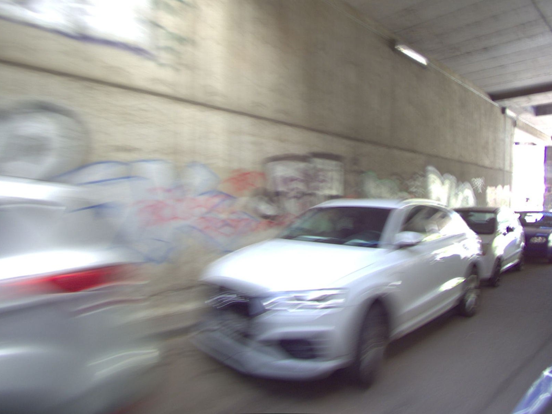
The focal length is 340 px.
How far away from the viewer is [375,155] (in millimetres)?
7410

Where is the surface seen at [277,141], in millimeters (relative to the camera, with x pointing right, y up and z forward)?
(33, 1030, 5557)

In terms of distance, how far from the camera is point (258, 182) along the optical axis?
209 inches

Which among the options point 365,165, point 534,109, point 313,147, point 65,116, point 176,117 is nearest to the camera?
point 65,116

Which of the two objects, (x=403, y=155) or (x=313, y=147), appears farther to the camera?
(x=403, y=155)

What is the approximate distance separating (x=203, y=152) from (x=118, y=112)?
115 centimetres

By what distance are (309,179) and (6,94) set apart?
13.9ft

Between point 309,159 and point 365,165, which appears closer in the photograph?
point 309,159

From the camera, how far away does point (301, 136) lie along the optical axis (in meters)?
5.90

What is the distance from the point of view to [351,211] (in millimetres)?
3948

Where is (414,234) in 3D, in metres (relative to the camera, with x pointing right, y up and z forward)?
(1.39, -0.26, 3.43)

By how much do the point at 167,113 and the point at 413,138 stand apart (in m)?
6.32

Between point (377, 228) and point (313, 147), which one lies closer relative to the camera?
point (377, 228)

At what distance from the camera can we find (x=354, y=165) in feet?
22.6

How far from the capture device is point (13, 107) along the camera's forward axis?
3.35m

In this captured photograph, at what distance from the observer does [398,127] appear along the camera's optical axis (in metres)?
7.99

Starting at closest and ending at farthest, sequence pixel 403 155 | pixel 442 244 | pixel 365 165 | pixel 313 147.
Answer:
pixel 442 244, pixel 313 147, pixel 365 165, pixel 403 155

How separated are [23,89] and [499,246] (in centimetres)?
763

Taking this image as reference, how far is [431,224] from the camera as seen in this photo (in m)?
4.09

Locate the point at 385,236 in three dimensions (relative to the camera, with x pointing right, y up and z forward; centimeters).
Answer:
(110, -29, 344)

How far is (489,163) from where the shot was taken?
1191cm

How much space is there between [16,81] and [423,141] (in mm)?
8361

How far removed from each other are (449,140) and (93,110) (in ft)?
30.4
